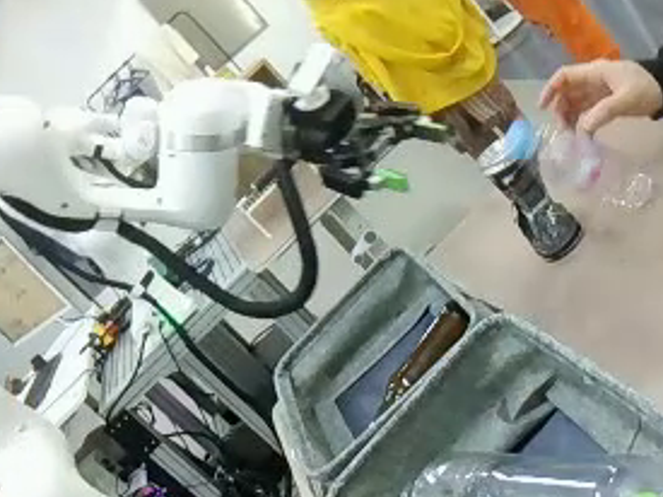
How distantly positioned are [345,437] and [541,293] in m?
0.26

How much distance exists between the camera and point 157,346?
2215 mm

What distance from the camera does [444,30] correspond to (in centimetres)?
231.4

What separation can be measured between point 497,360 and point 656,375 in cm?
13.2

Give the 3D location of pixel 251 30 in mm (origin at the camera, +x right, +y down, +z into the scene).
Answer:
(-529, -1450, 5687)

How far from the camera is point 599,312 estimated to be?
2.542 ft

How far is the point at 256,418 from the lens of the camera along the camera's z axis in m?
2.60

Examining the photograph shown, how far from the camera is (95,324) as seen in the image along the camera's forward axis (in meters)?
2.68

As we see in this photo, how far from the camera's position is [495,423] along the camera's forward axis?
0.71 meters

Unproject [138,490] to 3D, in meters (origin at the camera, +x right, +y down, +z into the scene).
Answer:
(-0.558, 0.693, 2.414)

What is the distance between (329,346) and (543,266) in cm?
26.6

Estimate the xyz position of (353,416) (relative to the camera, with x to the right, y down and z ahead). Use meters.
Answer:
(0.024, 0.187, 0.965)

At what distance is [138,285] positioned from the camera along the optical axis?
2497mm

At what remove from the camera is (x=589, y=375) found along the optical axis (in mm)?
576

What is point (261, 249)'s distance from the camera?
2266mm
